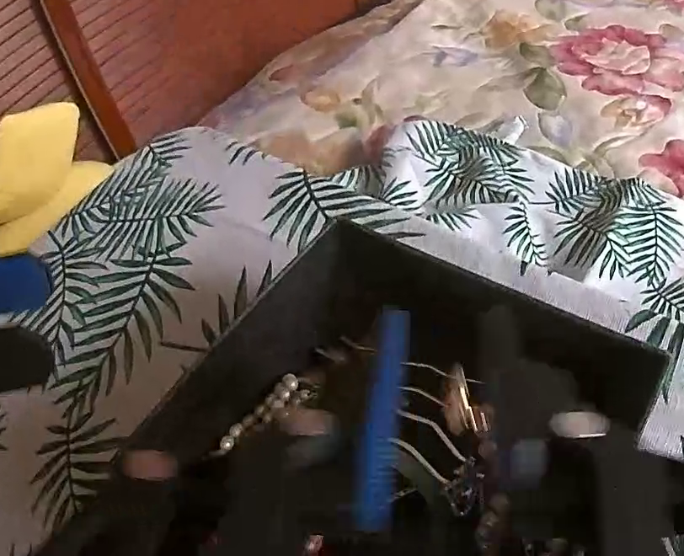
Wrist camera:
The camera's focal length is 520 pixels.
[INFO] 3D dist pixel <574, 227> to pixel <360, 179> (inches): 11.0
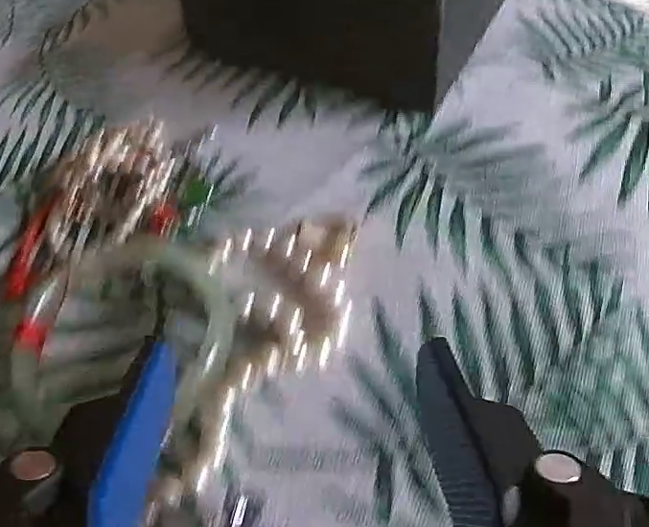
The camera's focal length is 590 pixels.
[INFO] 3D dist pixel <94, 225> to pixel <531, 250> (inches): 6.0
